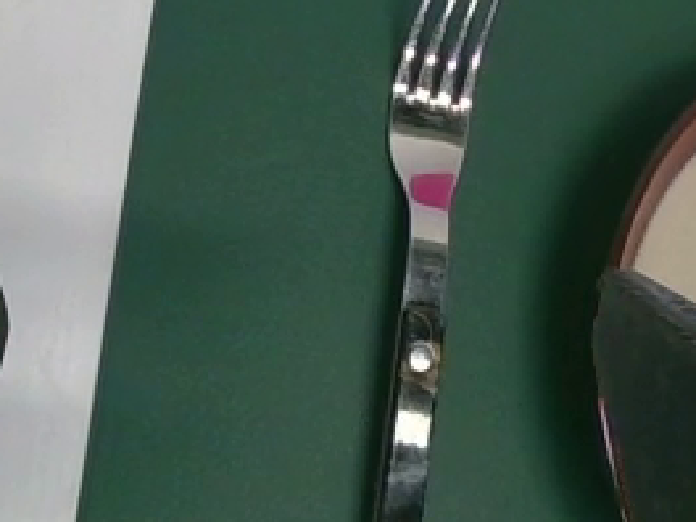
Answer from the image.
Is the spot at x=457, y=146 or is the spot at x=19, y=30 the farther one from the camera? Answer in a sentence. The spot at x=457, y=146 is the farther one.
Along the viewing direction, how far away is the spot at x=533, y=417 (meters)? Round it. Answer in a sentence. The depth is 0.30 m.
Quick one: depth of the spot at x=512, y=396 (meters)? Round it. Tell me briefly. Close to 0.29 m.
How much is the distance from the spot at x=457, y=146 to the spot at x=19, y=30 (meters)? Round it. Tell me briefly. Roughly 0.12 m.
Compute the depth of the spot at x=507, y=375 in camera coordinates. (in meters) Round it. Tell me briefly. Roughly 0.29 m from the viewpoint.
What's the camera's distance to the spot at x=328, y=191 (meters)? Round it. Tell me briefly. 0.28 m, roughly.
